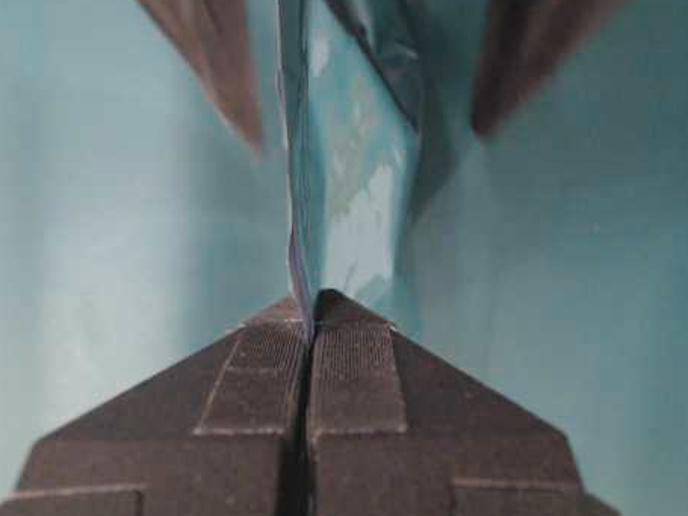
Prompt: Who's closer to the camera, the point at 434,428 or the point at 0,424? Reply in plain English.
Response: It looks like the point at 434,428 is nearer.

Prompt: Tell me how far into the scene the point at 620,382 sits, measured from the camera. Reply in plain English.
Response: 32.6 cm, roughly.

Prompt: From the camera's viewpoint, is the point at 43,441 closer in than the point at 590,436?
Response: yes

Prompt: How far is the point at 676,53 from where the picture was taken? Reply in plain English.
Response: It's about 28.5 cm away.

